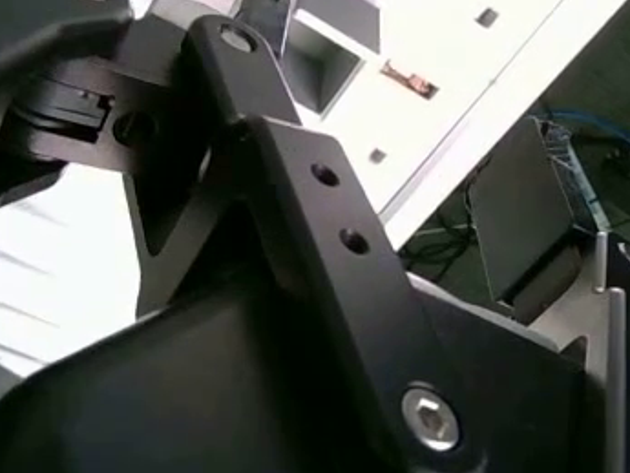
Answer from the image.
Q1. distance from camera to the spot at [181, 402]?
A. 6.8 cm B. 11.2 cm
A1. A

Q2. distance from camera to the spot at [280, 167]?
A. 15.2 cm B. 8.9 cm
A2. B

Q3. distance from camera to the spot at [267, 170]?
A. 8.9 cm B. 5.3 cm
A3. A

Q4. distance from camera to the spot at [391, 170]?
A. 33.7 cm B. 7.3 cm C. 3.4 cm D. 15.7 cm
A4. A

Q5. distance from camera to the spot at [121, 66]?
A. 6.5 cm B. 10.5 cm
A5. B

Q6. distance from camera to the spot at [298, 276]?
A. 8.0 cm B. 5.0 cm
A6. A

